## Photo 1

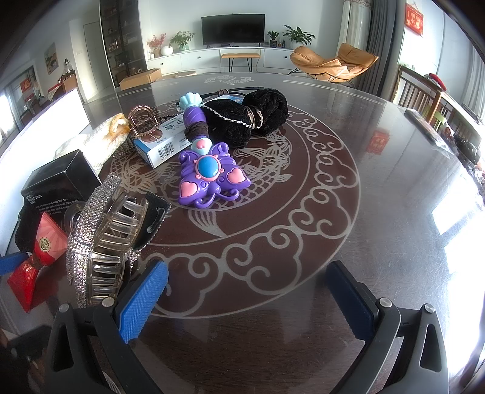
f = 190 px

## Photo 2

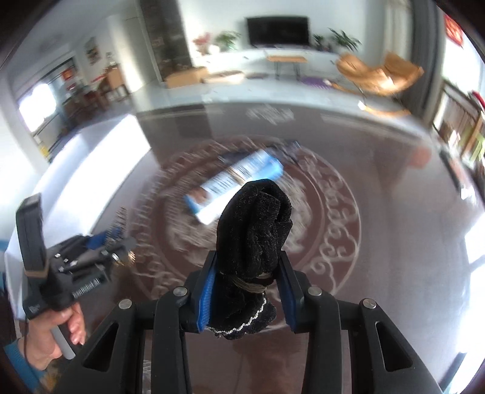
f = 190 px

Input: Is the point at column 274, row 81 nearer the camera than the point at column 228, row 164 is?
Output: no
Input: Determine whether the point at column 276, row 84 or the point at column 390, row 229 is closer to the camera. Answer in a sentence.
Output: In the depth comparison of the point at column 276, row 84 and the point at column 390, row 229, the closer one is the point at column 390, row 229.
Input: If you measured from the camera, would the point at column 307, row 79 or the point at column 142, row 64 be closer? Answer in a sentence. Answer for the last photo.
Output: Between the point at column 307, row 79 and the point at column 142, row 64, the one closer to the camera is the point at column 307, row 79.
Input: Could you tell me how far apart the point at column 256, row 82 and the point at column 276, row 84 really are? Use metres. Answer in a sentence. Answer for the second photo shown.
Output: Between the point at column 256, row 82 and the point at column 276, row 84, the distance is 0.282 meters.
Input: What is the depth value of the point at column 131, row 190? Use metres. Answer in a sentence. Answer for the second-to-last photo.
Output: The estimated depth of the point at column 131, row 190 from the camera is 0.156 meters.
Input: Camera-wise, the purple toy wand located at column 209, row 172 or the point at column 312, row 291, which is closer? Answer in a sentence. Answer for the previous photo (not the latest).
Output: Of the purple toy wand located at column 209, row 172 and the point at column 312, row 291, the shallower in depth is the point at column 312, row 291.
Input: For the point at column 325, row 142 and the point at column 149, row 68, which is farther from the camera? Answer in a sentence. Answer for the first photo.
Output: Checking the point at column 325, row 142 against the point at column 149, row 68, the farther from the camera turns out to be the point at column 149, row 68.
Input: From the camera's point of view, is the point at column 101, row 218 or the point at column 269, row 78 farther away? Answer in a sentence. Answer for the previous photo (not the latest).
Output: Ranking the point at column 269, row 78 and the point at column 101, row 218 by depth, the farther comes out as the point at column 269, row 78.
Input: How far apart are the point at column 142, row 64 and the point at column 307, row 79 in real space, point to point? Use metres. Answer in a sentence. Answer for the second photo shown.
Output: Taking depth into account, the point at column 142, row 64 and the point at column 307, row 79 are 3.297 meters apart.
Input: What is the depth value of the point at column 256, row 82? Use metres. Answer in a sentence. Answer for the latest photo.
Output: The estimated depth of the point at column 256, row 82 from the camera is 2.028 meters.
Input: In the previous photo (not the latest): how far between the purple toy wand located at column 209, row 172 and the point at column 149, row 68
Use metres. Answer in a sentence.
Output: Taking depth into account, the purple toy wand located at column 209, row 172 and the point at column 149, row 68 are 3.300 meters apart.
